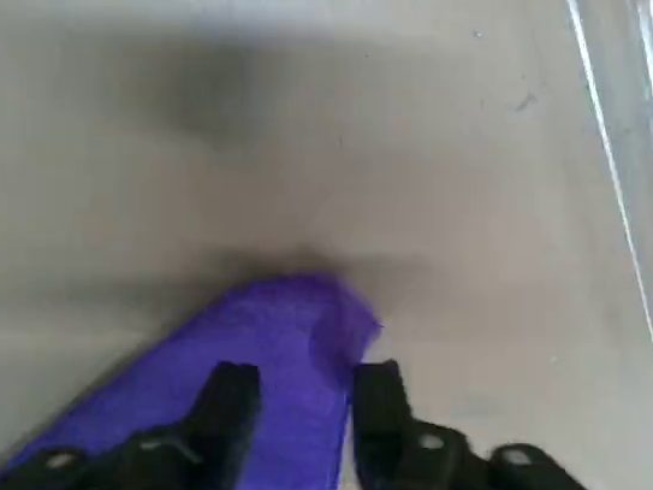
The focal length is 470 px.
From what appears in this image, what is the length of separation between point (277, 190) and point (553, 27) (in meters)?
0.131

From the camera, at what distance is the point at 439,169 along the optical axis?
0.204 m

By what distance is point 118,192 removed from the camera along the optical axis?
18.3 centimetres

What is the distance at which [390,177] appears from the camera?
0.201 meters

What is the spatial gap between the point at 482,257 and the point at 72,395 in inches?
8.18

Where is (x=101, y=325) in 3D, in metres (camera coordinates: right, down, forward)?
(-0.100, 0.036, 0.208)

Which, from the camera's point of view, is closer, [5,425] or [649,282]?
[5,425]

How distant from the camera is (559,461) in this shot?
32.0 cm

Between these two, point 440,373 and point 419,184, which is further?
point 440,373

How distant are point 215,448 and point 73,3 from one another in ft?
0.480

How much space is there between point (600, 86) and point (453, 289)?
11.4 cm

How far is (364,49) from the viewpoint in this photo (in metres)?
0.176

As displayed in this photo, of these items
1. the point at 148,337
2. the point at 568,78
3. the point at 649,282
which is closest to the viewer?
the point at 568,78

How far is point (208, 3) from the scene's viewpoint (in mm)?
159

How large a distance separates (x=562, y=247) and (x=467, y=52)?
115 mm

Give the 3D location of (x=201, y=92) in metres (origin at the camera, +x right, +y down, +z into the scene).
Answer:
(-0.046, -0.057, 0.172)

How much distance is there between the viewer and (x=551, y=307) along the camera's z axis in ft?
0.832

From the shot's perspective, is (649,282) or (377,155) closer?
(377,155)

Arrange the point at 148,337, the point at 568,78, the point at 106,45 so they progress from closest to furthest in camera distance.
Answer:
the point at 106,45, the point at 568,78, the point at 148,337

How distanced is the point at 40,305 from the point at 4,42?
103 mm

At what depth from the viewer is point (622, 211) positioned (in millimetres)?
233

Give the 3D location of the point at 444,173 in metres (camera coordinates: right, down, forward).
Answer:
(0.052, -0.032, 0.205)

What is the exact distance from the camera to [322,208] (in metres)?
0.202
